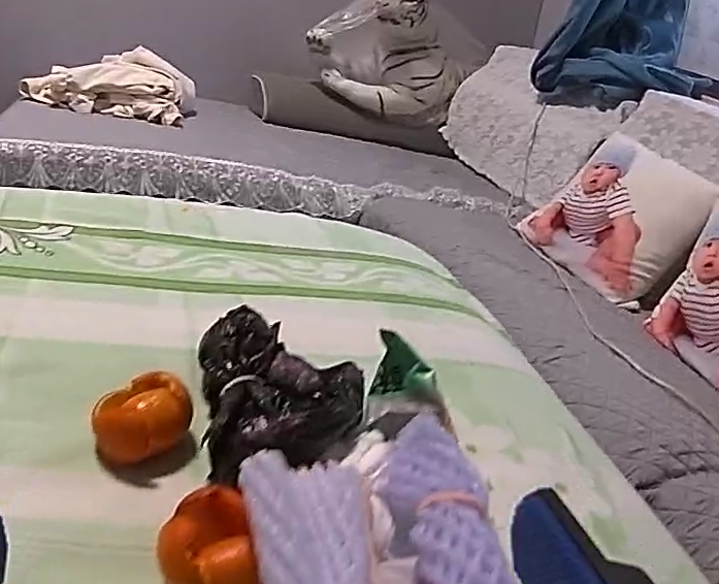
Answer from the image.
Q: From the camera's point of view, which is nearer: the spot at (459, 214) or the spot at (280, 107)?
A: the spot at (459, 214)
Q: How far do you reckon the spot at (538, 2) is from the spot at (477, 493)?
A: 269cm
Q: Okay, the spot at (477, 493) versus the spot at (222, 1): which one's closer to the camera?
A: the spot at (477, 493)
